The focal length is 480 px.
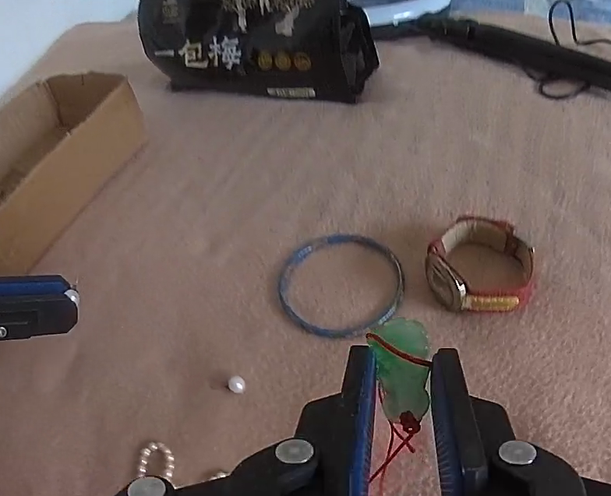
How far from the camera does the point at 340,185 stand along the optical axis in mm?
327

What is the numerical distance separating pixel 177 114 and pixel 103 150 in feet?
0.325

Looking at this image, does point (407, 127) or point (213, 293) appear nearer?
point (213, 293)

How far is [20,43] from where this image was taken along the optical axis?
0.648 metres

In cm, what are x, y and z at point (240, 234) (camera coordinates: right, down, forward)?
(-4.3, -0.8, 31.2)

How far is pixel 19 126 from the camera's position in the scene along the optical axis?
17.28 inches

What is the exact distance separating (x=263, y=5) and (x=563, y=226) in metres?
0.299

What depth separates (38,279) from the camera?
206mm

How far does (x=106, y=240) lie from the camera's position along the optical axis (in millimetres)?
337

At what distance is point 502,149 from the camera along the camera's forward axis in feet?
1.063

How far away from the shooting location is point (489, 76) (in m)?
0.401

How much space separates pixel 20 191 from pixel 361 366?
0.299 meters

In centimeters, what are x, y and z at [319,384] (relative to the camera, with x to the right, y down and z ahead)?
(0.6, 6.7, 23.1)

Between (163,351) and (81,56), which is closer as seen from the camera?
(163,351)

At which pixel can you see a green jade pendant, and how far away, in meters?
(404, 367), 0.120 meters

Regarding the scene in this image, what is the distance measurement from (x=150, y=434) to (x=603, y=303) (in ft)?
0.822

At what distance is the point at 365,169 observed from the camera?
33.5 cm

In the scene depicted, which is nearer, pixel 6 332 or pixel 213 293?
pixel 6 332
